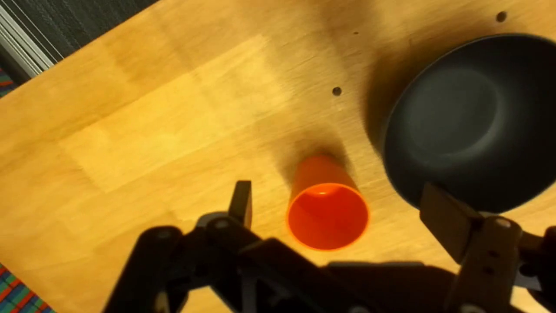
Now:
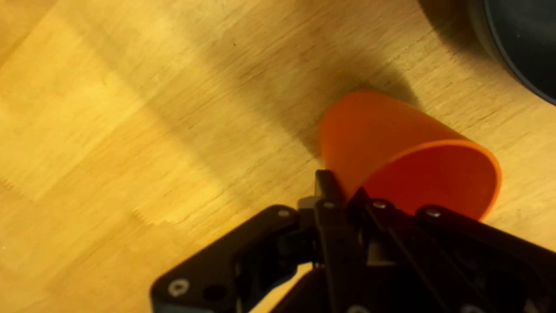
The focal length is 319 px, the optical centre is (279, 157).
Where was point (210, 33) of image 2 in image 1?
[246, 121]
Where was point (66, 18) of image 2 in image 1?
[162, 96]
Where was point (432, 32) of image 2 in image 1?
[370, 145]
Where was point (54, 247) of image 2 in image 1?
[109, 224]
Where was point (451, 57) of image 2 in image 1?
[379, 159]
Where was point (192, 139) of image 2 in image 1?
[221, 175]
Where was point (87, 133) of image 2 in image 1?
[154, 159]
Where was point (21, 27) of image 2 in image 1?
[132, 95]
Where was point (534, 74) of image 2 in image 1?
[409, 186]
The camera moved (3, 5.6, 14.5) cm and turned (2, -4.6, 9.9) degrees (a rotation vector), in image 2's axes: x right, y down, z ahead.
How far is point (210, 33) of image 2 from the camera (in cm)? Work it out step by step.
Match in image 1: (246, 121)
Lens distortion: small
Without the rotation = (246, 121) rotated by (-2, 4.6, -9.9) degrees = (267, 136)
Shift in y = 136 − 33 = 103 px
Pixels from centre = 136 − 157 = -21 px
Depth = (focal length × move down − pixels from centre × move ahead) ÷ shift = (319 × 5.6 − (-21) × 14.5) ÷ 103 = (1786.4 − (-304.5)) ÷ 103 = 2090.9 ÷ 103 = 20.3 cm
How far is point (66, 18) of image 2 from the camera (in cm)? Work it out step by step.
Match in image 1: (162, 96)
Lens distortion: small
Without the rotation = (162, 96) rotated by (-2, 4.6, -9.9) degrees = (183, 127)
Shift in x = 183 − 66 = 117 px
Pixels from centre = 183 − 279 = -96 px
Depth = (focal length × move right − pixels from centre × move ahead) ÷ shift = (319 × 3 − (-96) × 14.5) ÷ 117 = (957 − (-1392)) ÷ 117 = 2349 ÷ 117 = 20.1 cm
